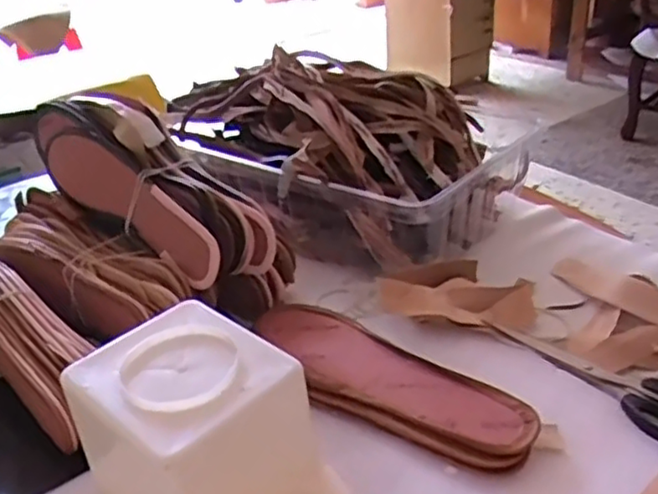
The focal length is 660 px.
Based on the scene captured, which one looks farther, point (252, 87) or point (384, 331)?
point (252, 87)

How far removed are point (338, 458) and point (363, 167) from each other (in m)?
0.291

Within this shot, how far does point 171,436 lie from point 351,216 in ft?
1.136

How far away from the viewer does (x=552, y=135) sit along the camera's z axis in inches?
95.55

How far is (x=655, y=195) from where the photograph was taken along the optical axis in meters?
2.155

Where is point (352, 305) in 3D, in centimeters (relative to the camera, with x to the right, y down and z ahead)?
(2.1, 5.4, 61.6)

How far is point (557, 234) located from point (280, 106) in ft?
1.069

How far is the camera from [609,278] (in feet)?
1.931

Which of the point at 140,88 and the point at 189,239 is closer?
the point at 189,239

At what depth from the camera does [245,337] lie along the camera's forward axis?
39.0cm

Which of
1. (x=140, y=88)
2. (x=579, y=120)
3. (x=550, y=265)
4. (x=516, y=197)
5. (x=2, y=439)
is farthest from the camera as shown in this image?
(x=579, y=120)

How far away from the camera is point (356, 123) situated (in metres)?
0.662

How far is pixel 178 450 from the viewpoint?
322mm

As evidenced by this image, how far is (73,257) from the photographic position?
574 millimetres

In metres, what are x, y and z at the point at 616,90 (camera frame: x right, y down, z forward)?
(1.157, -0.631, 2.668)

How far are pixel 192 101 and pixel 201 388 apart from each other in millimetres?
567

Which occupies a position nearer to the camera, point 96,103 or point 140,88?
point 96,103

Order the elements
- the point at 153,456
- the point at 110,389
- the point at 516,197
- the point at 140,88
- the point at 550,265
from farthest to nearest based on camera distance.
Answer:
the point at 140,88 → the point at 516,197 → the point at 550,265 → the point at 110,389 → the point at 153,456

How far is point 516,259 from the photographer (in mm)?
680

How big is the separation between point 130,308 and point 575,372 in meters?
0.348

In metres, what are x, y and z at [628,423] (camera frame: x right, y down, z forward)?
(0.207, 0.122, 0.459)

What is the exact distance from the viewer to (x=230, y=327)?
0.400 metres

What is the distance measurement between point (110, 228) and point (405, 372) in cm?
31.4
